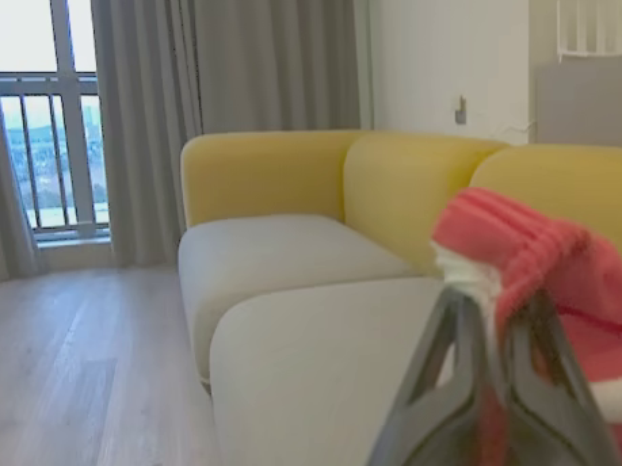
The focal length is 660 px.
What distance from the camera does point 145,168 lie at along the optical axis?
3548 millimetres

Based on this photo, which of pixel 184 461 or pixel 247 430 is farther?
pixel 184 461

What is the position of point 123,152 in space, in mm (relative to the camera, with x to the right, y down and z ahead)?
(-867, -387, 3523)

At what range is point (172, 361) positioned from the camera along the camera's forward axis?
2190mm

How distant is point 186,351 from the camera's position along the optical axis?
2279 millimetres

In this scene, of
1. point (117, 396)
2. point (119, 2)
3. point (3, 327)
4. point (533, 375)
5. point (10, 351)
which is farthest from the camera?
point (119, 2)

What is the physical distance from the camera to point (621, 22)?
1.776 m

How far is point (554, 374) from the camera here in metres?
0.077

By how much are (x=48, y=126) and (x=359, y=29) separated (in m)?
1.589

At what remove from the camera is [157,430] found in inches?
67.85

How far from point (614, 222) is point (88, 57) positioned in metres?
3.125

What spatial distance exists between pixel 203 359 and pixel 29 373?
0.713m

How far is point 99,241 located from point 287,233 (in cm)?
168.4

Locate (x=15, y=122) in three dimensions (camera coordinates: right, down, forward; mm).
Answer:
(-1365, -524, 3596)

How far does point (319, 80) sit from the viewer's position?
3622 millimetres

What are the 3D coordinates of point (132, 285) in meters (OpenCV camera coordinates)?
(-0.753, 0.231, 3.177)

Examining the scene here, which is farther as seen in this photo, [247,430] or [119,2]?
[119,2]

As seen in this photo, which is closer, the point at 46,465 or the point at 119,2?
the point at 46,465

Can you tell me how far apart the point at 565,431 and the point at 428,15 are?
8.776 feet

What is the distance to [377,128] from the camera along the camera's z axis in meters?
3.350

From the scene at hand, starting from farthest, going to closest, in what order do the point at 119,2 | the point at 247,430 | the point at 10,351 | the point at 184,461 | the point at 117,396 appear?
the point at 119,2
the point at 10,351
the point at 117,396
the point at 184,461
the point at 247,430

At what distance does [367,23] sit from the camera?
3.352 m

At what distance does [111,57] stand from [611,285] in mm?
3584
